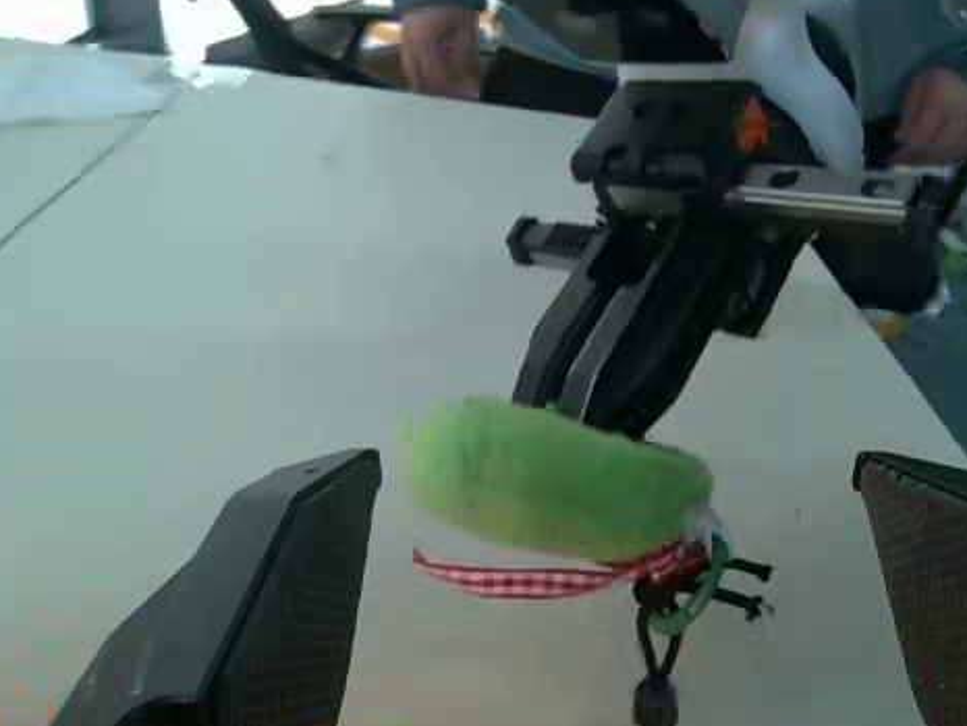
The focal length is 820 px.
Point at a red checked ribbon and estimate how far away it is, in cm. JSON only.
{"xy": [677, 563], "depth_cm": 15.4}
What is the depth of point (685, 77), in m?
0.198
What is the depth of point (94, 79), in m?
0.522
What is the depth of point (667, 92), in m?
0.199
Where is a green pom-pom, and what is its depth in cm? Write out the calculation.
Pixel: (530, 480)
Endpoints: (412, 451), (686, 516)
Size in the image = √((686 − 412)² + (516 − 451)²) = 282 px
True size ≈ 5.1 cm
Distance from the camera = focal length × true size ÷ size in the image = 820 × 5.1 ÷ 282 = 14.8 cm
